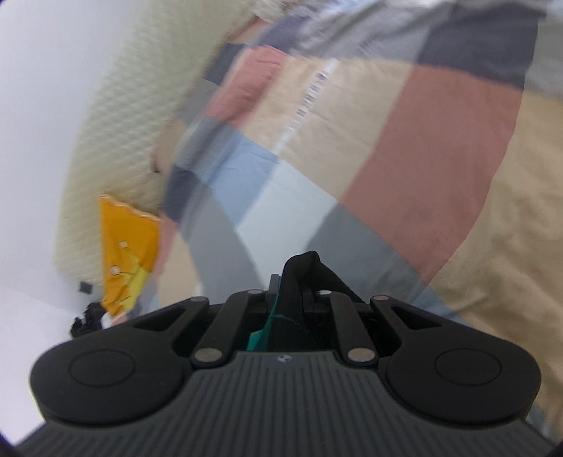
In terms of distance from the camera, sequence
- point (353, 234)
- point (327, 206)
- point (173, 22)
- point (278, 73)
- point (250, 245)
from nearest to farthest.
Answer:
point (353, 234) → point (327, 206) → point (250, 245) → point (278, 73) → point (173, 22)

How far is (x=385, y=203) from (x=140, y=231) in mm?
932

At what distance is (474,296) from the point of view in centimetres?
16.9

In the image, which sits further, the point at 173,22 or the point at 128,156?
the point at 128,156

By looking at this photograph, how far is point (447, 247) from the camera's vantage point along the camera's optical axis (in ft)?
0.67

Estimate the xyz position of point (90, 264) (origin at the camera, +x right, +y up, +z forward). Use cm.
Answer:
(-101.0, -24.1, 105.3)

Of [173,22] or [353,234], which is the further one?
[173,22]

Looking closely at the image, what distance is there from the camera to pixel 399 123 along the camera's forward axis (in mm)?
297

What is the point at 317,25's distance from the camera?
52.0 cm

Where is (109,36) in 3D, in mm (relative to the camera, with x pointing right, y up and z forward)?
(-704, 723, 663)

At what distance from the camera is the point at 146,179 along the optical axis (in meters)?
0.97

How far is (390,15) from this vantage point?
34.9cm

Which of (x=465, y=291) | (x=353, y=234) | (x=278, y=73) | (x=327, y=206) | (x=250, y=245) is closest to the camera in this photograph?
(x=465, y=291)

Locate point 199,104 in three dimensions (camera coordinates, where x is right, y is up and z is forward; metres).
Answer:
(-0.288, 0.375, 0.776)

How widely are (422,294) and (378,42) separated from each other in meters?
0.41

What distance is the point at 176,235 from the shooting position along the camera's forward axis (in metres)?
0.73

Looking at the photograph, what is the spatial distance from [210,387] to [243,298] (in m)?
0.05

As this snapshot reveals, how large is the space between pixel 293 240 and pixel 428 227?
0.20m

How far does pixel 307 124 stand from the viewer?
18.04 inches

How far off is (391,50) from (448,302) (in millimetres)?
377

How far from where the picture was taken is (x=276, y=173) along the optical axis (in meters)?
0.48

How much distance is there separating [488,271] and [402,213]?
11.4cm

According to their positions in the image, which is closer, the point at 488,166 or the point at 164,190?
the point at 488,166
